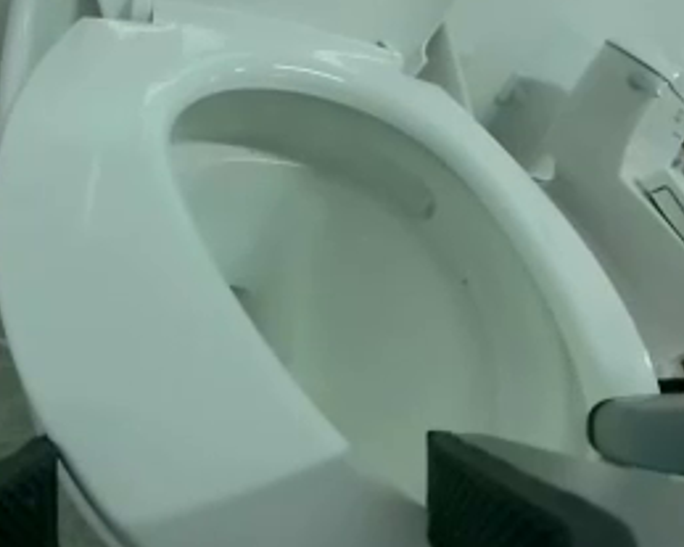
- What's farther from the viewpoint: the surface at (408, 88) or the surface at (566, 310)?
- The surface at (408, 88).
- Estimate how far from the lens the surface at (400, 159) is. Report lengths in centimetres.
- 37.4 cm.
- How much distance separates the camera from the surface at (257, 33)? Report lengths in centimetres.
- 27.6 cm.
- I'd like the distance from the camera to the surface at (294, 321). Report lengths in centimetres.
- 43.0 cm.
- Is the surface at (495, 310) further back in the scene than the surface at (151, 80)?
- Yep.
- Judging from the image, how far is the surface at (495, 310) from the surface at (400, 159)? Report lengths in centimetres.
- 16.0 cm.
